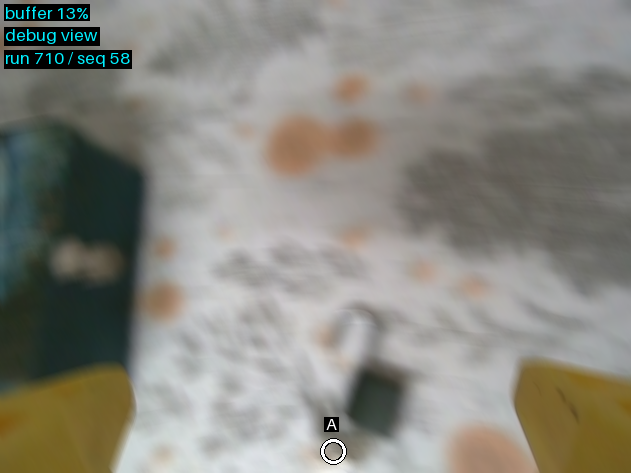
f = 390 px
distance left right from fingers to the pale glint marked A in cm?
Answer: That's 0.8 cm to the right.
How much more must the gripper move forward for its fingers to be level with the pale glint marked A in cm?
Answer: Approx. 7.5 cm.
